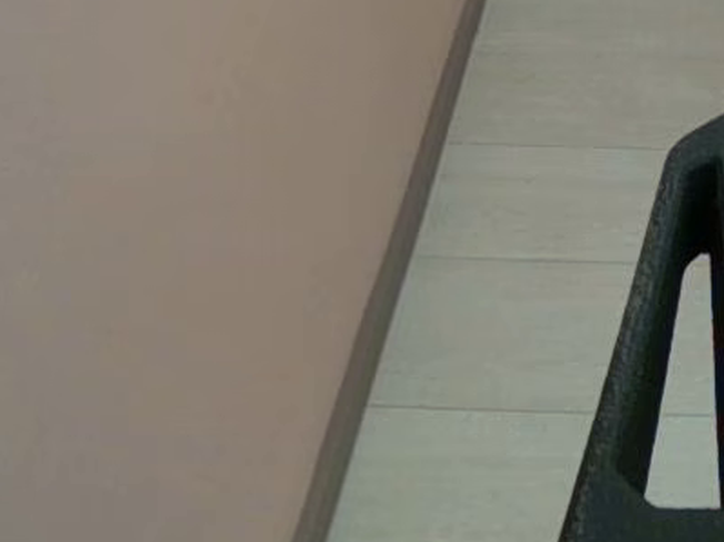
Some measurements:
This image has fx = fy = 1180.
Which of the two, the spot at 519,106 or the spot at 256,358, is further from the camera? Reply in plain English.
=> That would be the spot at 519,106.
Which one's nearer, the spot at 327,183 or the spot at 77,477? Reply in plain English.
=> It looks like the spot at 77,477 is nearer.
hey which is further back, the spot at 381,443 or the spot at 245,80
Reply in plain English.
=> That would be the spot at 381,443.
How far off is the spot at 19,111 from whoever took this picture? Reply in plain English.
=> About 53.5 cm.
